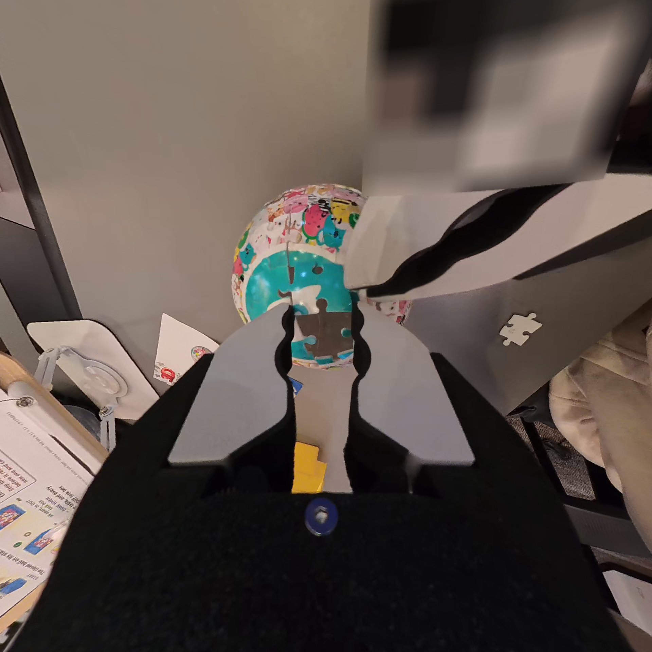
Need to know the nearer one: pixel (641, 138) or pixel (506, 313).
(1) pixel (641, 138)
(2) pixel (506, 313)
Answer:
1
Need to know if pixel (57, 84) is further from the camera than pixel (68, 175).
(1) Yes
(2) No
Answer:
2
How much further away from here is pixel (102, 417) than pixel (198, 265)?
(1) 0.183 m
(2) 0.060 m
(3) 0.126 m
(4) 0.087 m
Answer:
1
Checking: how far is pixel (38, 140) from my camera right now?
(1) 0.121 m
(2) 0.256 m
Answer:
2
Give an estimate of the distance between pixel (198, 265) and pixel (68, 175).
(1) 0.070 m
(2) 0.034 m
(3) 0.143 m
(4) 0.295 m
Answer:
3
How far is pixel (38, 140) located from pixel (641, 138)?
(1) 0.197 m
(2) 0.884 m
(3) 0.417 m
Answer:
3
